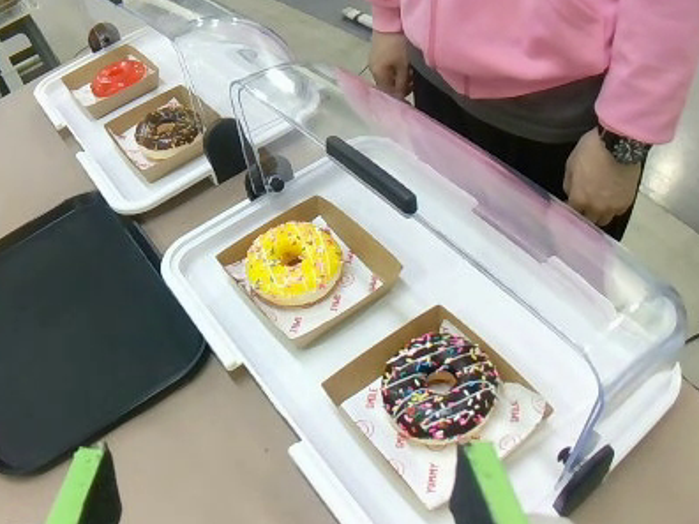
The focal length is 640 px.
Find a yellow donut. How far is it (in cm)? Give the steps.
Location: (292, 265)
Opposite edges: (246, 264), (341, 264)
Size in the image = 341 - 246 = 95 px
True size ≈ 9.2 cm
Distance from the camera = focal length * true size / size in the image = 640 * 9.2 / 95 = 62.0 cm
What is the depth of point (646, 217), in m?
1.540
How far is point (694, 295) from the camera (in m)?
1.347
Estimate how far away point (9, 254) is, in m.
0.773
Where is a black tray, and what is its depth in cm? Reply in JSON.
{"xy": [69, 332], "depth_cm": 66.2}
